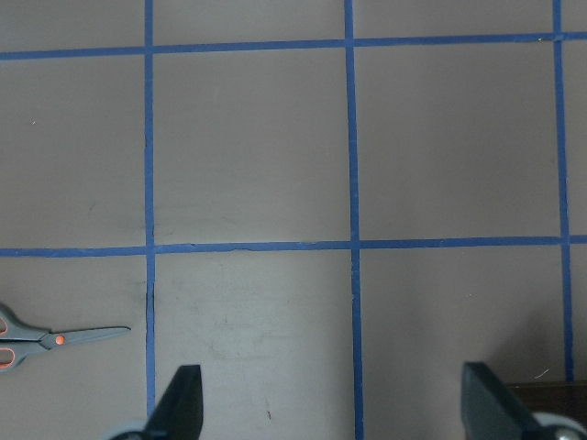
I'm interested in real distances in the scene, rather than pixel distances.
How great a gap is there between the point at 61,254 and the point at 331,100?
1.210ft

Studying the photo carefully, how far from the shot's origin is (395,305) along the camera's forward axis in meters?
0.491

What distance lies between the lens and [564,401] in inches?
18.58

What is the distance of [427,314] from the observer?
0.489m

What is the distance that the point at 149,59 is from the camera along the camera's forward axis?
50.9 cm

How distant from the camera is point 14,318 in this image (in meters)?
0.502

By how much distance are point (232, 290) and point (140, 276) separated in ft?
0.361

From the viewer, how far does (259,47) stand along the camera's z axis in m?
0.506

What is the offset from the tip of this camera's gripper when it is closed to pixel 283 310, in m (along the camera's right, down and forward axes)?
(-0.028, 0.048, 0.334)

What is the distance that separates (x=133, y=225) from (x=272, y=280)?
0.583 feet

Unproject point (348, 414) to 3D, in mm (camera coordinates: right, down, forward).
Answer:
(59, 225, 488)

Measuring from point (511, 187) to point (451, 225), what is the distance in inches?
3.22

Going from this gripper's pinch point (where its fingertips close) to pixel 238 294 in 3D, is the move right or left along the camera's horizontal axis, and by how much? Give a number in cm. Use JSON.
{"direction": "left", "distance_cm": 8.2}

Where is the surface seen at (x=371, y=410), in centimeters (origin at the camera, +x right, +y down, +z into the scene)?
(8.5, 22.0, 48.7)

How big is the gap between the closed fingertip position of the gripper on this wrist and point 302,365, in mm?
349

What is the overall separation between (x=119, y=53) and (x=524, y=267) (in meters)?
0.540

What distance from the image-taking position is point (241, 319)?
49.5cm

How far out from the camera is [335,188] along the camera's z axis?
49.8cm

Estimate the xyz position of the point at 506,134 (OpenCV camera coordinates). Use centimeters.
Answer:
(24.4, -9.9, 49.4)

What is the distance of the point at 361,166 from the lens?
0.498 m

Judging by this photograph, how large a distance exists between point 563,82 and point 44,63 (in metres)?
0.619

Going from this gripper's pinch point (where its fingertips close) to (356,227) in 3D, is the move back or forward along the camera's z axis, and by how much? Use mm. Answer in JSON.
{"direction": "forward", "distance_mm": 335}
